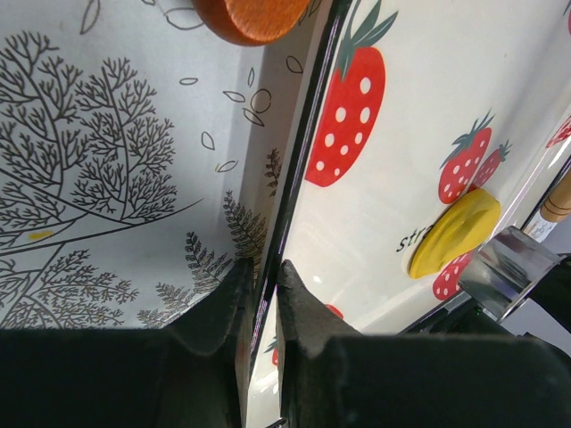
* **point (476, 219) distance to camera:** 11 inches.
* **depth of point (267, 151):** 5 inches.
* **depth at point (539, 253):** 11 inches.
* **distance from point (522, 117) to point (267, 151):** 8 inches.
